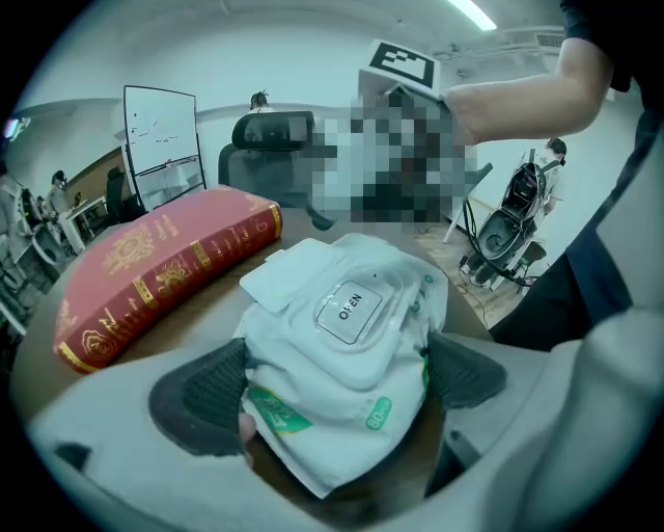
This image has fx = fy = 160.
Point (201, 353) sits 0.088 meters from the camera.
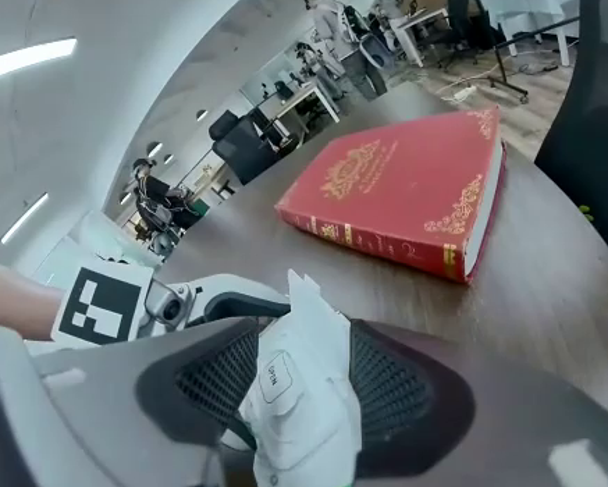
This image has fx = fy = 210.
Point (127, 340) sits 0.122 meters from the camera.
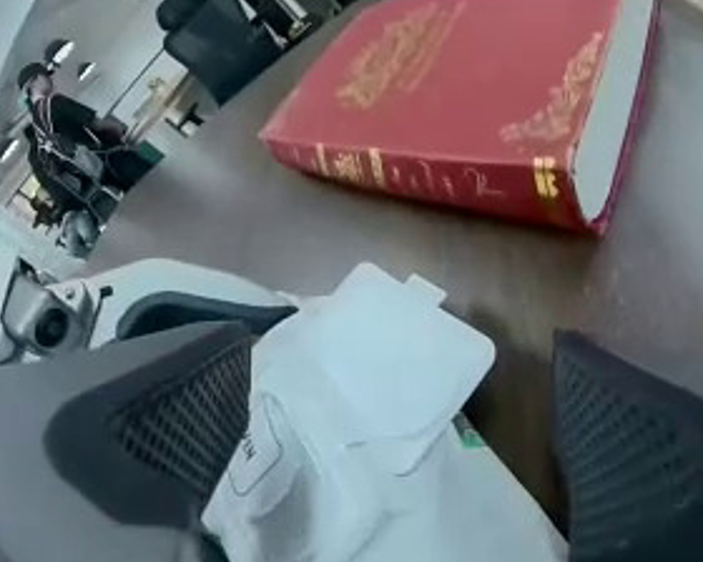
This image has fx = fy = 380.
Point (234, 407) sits 0.095 meters from the camera.
